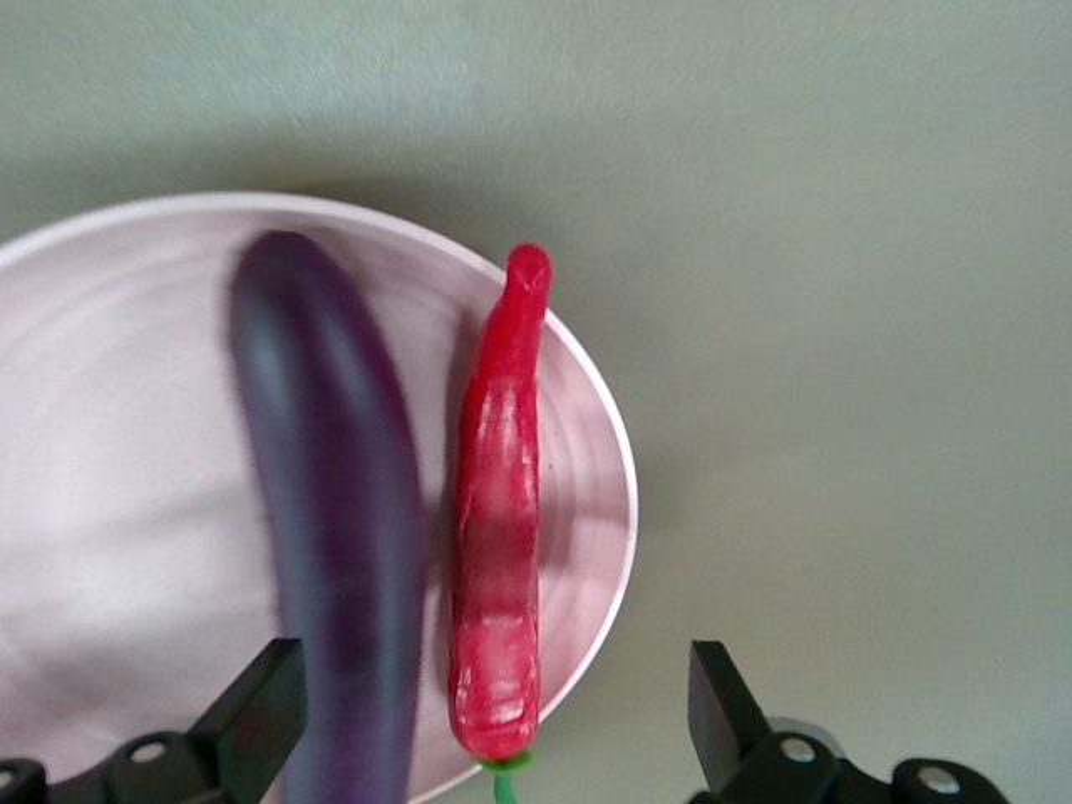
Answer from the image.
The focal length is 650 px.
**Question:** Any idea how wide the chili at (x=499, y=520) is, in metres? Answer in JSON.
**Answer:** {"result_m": 0.02}

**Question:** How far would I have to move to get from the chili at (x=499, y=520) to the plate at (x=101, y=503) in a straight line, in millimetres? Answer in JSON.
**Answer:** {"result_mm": 105}

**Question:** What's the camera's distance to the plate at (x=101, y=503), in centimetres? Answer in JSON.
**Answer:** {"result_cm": 17}

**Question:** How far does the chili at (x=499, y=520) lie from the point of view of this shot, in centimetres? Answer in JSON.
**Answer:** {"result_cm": 18}

